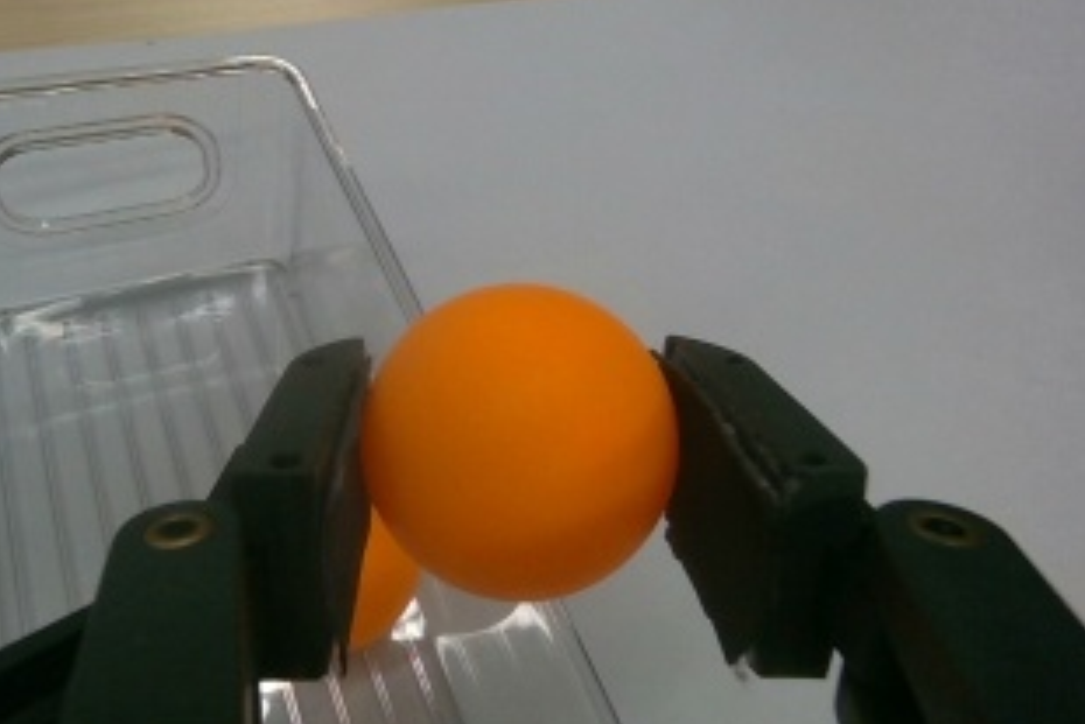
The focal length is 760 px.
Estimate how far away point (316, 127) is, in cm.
17.6
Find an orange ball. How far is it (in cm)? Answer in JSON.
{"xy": [519, 424], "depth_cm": 7.1}
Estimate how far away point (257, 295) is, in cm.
23.3
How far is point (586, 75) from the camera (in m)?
0.325
